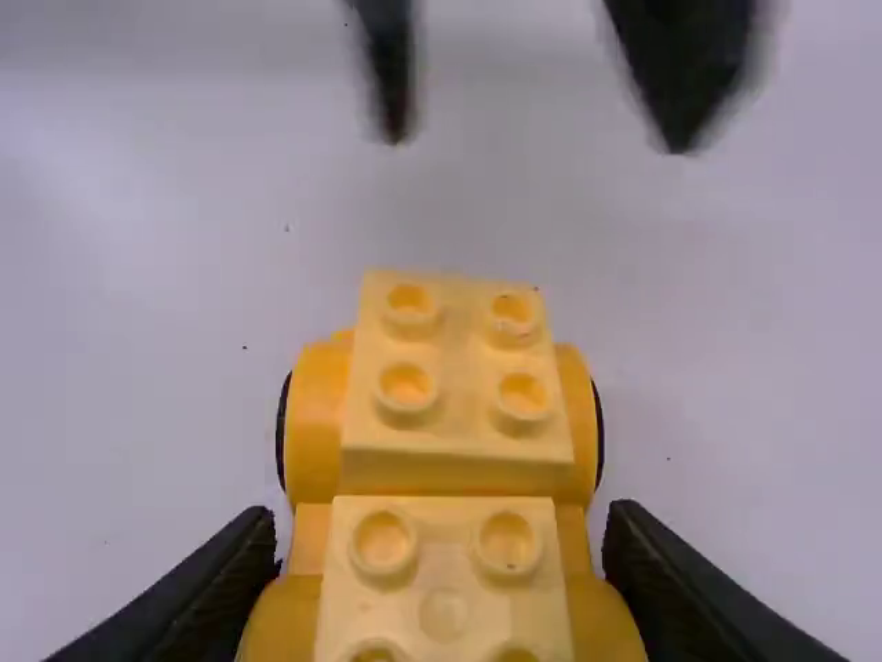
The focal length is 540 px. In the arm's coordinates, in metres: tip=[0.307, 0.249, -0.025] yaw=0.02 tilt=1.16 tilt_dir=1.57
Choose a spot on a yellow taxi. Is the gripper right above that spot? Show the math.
Yellow taxi: at (455, 379)
Spot straight below the gripper: (446, 535)
Error right in the picture ~ 0.000 m
Error up in the picture ~ 0.014 m
Picture right, in the arm's axes = (cos(yaw), sin(yaw)) = (cos(0.02), sin(0.02)) = (1.000, 0.020)
Picture up, in the arm's axes = (-sin(yaw), cos(yaw)) = (-0.020, 1.000)
Move = error right * picture right + error up * picture up = 0.000 * (1.000, 0.020) + 0.014 * (-0.020, 1.000) = (0.000, 0.014) m
Goal = tip + move = (0.307, 0.249) + (0.000, 0.014) = (0.307, 0.263) m
Length of the move = sqrt(0.000**2 + 0.014**2) = 0.014 m
Lined up (within 0.02 m)? 0.014 < 0.02, so yes
